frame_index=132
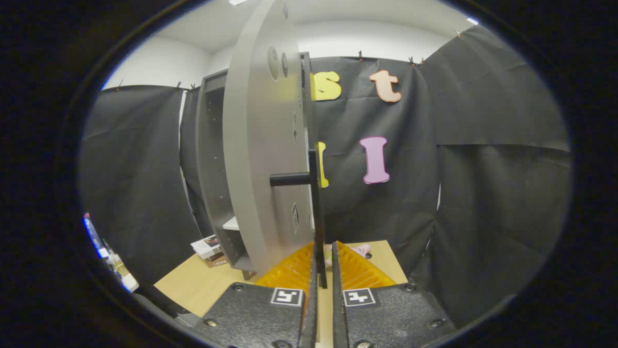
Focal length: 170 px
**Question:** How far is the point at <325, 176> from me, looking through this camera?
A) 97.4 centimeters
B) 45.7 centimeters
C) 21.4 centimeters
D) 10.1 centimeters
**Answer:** A

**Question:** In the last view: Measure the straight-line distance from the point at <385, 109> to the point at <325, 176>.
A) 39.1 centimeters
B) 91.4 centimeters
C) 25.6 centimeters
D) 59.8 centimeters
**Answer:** D

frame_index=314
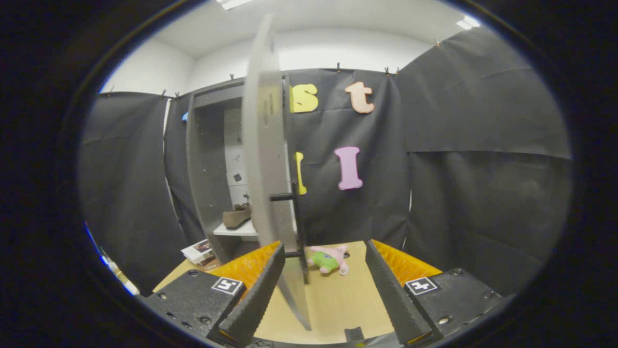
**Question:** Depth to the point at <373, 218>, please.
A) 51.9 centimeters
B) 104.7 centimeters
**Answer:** B

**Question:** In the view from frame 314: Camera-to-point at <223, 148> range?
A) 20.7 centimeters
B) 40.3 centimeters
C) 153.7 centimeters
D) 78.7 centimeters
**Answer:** D

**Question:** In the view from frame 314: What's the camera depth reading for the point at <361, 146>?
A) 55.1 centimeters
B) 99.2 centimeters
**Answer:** B

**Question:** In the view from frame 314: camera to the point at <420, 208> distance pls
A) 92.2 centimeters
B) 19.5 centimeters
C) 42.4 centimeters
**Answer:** A

